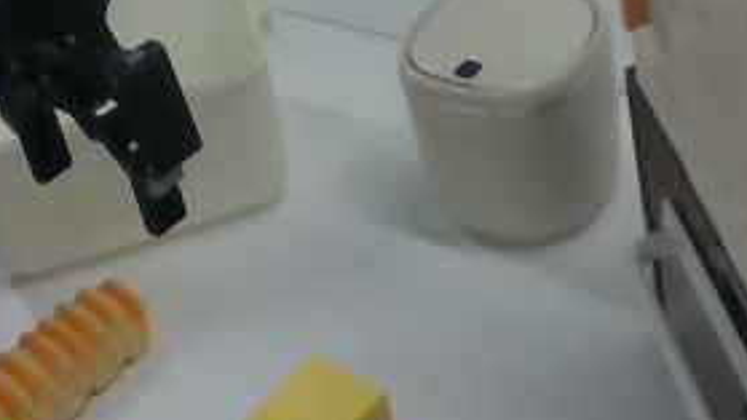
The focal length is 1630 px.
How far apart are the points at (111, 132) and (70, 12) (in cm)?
6.3
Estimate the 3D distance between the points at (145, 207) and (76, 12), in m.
0.104
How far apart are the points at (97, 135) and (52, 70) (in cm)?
3.7
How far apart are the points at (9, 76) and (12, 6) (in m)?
0.070
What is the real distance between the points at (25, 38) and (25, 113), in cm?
10.7
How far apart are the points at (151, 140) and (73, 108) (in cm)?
4.7
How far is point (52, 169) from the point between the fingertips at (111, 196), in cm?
4.4
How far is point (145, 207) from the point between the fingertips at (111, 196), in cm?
5.3
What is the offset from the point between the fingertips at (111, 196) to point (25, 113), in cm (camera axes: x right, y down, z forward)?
-4.5, -4.1, 0.9
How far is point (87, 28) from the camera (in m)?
0.739
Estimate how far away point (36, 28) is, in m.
0.729
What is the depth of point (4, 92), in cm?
80.3
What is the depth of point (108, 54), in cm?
74.1
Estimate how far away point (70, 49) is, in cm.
74.3
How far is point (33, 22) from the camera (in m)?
0.728
